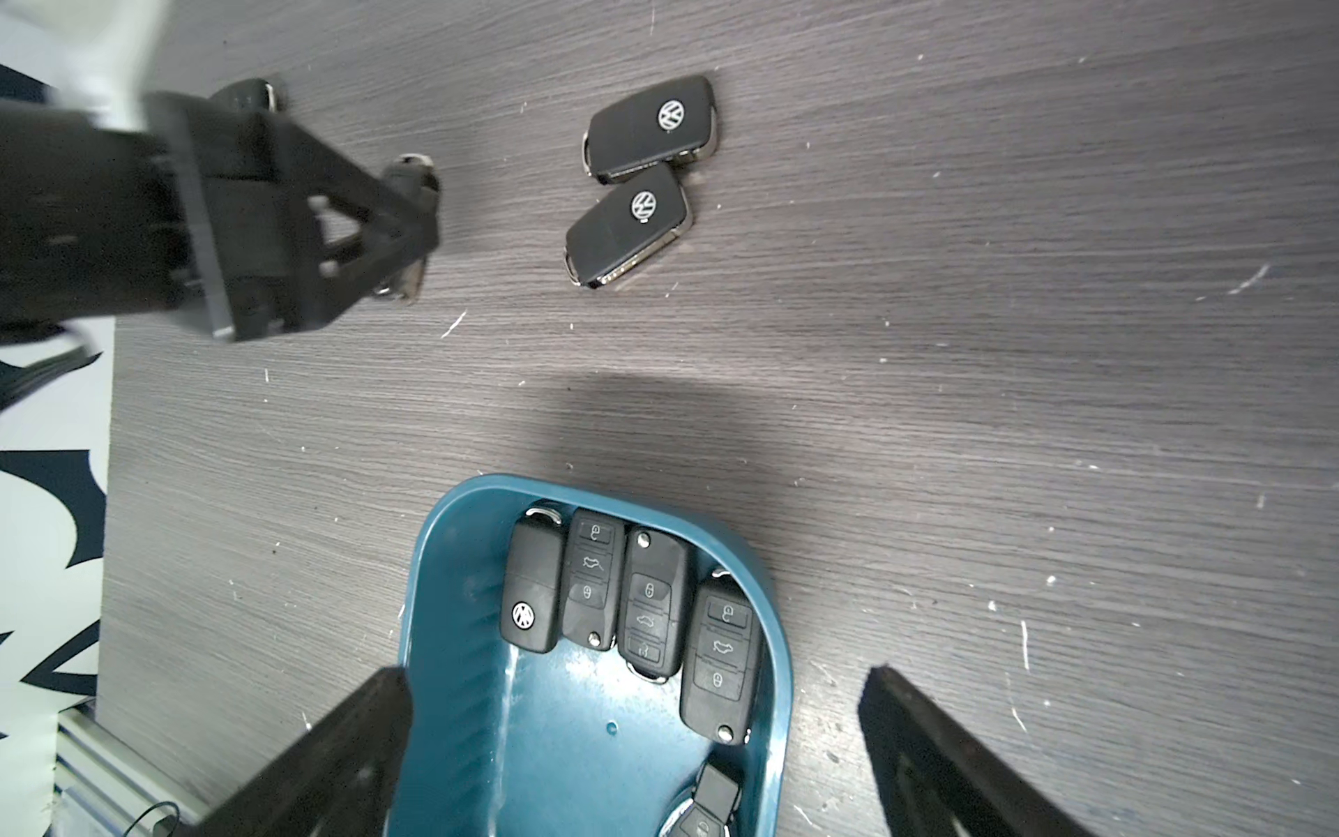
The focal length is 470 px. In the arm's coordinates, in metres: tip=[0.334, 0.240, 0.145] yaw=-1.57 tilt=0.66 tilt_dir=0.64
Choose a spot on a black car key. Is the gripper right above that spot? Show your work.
Black car key: at (657, 126)
Where the gripper would land: (773, 553)
Error right in the image ≈ -0.049 m
Error up in the image ≈ 0.187 m
Image right, in the arm's axes = (cos(yaw), sin(yaw)) = (cos(-1.57), sin(-1.57)) = (0.001, -1.000)
Image up, in the arm's axes = (-sin(yaw), cos(yaw)) = (1.000, 0.001)
Move = error right * image right + error up * image up = -0.049 * (0.001, -1.000) + 0.187 * (1.000, 0.001) = (0.187, 0.049) m
Goal = tip + move = (0.334, 0.240) + (0.187, 0.049) = (0.521, 0.289) m
Length of the move = sqrt(0.187^2 + 0.049^2) = 0.193 m
Lined up (within 0.02 m)? 0.193 >= 0.02, so no
